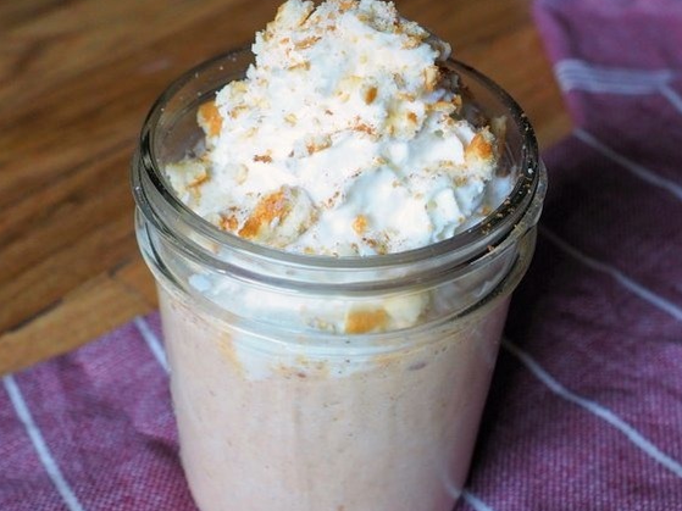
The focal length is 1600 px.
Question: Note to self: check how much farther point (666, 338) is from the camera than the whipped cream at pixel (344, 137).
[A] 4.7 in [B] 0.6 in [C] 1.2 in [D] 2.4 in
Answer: A

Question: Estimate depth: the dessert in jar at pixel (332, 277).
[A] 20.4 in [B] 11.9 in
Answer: B

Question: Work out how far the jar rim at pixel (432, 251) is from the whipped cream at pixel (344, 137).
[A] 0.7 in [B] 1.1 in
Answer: B

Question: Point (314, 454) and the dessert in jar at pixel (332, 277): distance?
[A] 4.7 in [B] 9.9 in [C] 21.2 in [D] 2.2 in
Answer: D

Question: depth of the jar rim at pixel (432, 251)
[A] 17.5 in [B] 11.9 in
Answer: B

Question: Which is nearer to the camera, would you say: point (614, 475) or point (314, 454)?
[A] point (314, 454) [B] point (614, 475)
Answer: A

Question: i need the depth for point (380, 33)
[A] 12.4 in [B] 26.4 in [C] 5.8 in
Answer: A

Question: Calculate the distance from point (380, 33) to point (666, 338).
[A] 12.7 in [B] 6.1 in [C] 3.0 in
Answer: B

